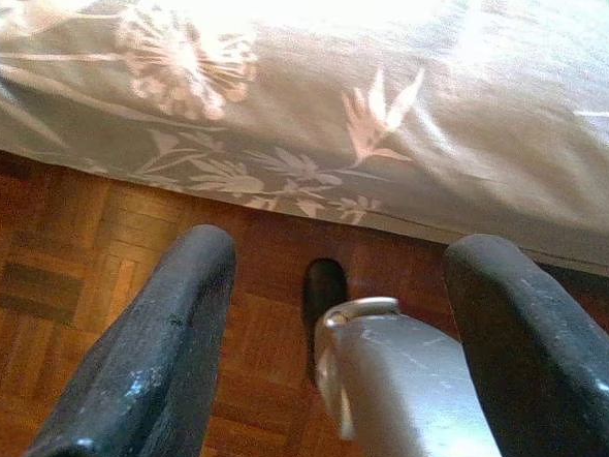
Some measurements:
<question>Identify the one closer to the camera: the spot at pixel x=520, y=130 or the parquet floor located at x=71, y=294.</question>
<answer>The spot at pixel x=520, y=130.</answer>
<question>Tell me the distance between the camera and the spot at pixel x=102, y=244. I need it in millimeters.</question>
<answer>679 mm.</answer>
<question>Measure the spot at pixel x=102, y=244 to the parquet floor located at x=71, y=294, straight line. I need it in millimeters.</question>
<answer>95 mm.</answer>
